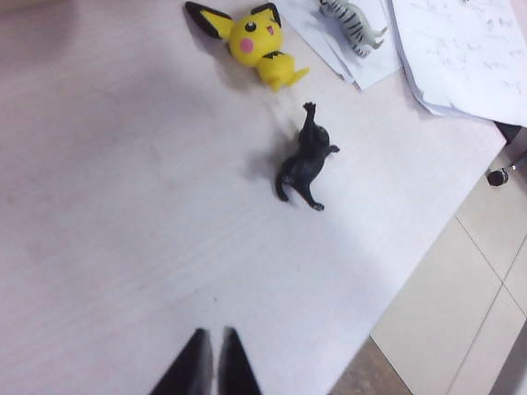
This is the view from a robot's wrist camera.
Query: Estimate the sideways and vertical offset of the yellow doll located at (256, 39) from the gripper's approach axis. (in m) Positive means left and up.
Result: (-0.006, 0.031)
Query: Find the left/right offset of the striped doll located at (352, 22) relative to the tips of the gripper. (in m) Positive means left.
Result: -0.076
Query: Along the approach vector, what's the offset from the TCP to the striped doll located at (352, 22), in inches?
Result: 10.3
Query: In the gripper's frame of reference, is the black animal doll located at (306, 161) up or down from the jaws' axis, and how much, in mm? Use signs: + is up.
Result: -29
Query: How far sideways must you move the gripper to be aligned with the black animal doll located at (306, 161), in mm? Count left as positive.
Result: -35
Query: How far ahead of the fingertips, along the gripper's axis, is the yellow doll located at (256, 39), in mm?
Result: 189
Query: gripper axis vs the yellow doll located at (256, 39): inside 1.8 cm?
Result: No
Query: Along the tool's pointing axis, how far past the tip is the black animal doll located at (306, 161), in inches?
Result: 5.8
